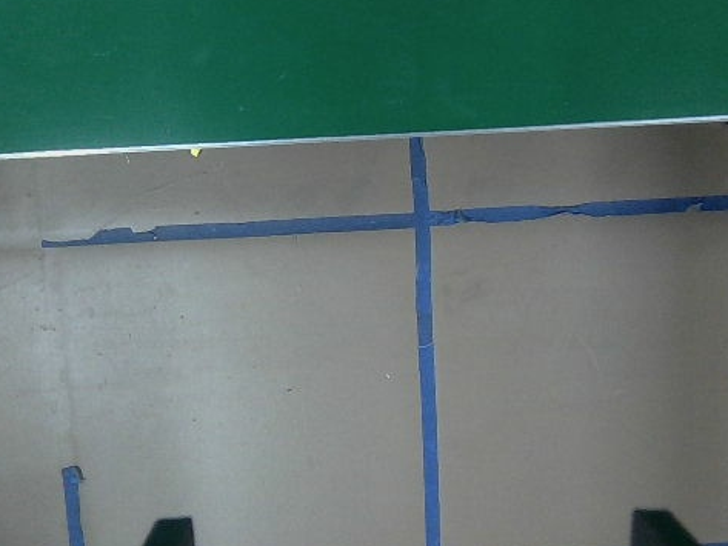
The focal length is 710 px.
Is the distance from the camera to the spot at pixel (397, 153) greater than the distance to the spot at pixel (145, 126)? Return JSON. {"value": true}
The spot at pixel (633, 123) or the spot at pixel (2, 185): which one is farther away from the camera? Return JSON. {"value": "spot at pixel (2, 185)"}
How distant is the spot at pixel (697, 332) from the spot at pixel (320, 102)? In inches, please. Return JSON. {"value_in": 11.7}
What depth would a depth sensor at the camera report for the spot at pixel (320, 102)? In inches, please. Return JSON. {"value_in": 15.2}
